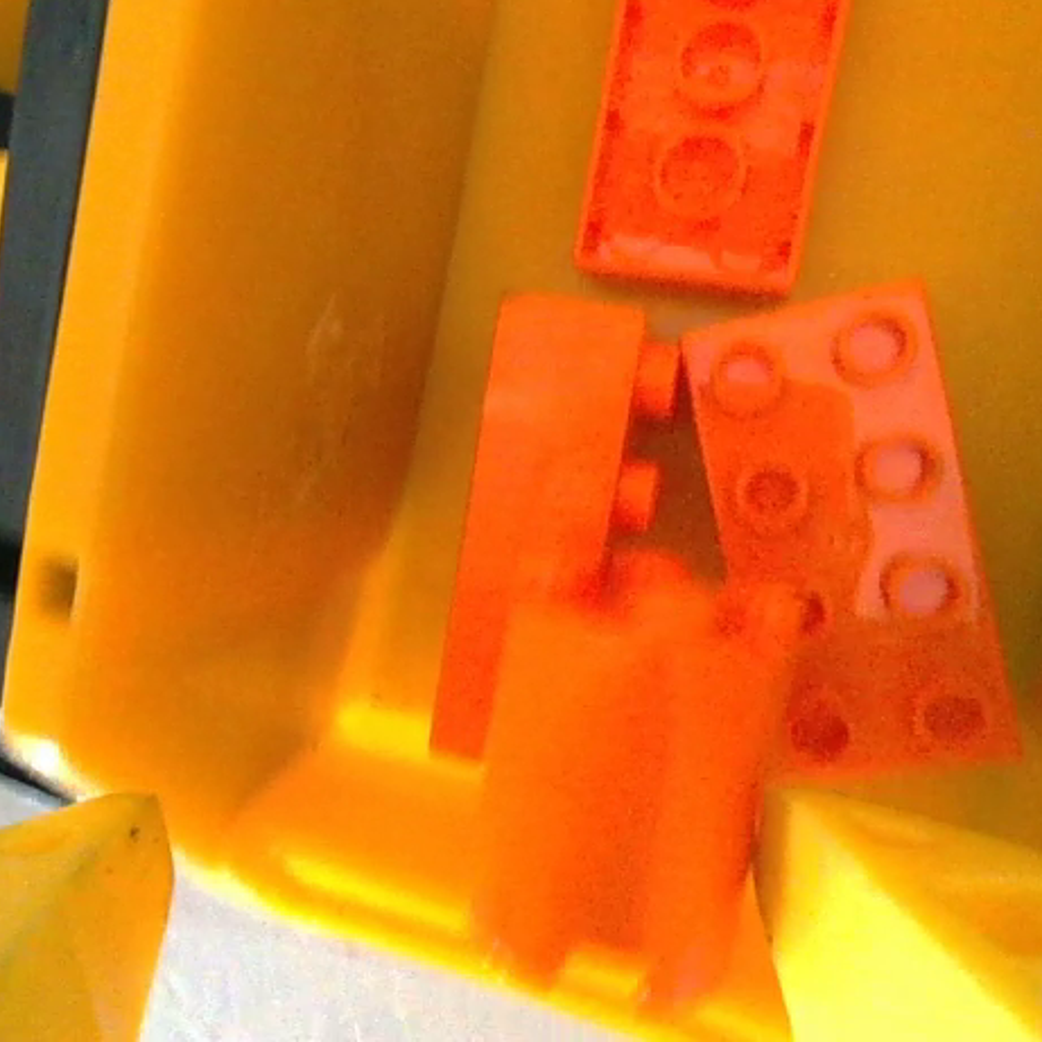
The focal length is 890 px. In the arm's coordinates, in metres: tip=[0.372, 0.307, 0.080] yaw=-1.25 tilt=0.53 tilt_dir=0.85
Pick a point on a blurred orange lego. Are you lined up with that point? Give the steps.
Blurred orange lego: at (629, 792)
Where the gripper would land: (460, 837)
Offset right in the image: about 0.018 m
Offset up in the image: about 0.007 m
Image right, in the arm's axes = (cos(yaw), sin(yaw)) = (cos(-1.25), sin(-1.25)) = (0.315, -0.949)
Image up, in the arm's axes = (-sin(yaw), cos(yaw)) = (0.949, 0.315)
Move = offset right * image right + offset up * image up = 0.018 * (0.315, -0.949) + 0.007 * (0.949, 0.315) = (0.012, -0.015) m
Goal = tip + move = (0.372, 0.307) + (0.012, -0.015) = (0.384, 0.292) m
Distance to move = sqrt(0.012^2 + (-0.015)^2) = 0.019 m
Lined up (within 0.02 m)? 0.019 < 0.02, so yes
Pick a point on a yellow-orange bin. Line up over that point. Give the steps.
Yellow-orange bin: at (254, 410)
Where the gripper would land: (460, 837)
Offset right in the image: about -0.027 m
Offset up in the image: about 0.046 m
Image right, in the arm's axes = (cos(yaw), sin(yaw)) = (cos(-1.25), sin(-1.25)) = (0.315, -0.949)
Image up, in the arm's axes = (-sin(yaw), cos(yaw)) = (0.949, 0.315)
Move = offset right * image right + offset up * image up = -0.027 * (0.315, -0.949) + 0.046 * (0.949, 0.315) = (0.035, 0.040) m
Goal = tip + move = (0.372, 0.307) + (0.035, 0.040) = (0.407, 0.347) m
Distance to move = sqrt(0.035^2 + 0.040^2) = 0.053 m
Lined up before moving (within 0.02 m)? 0.053 >= 0.02, so no
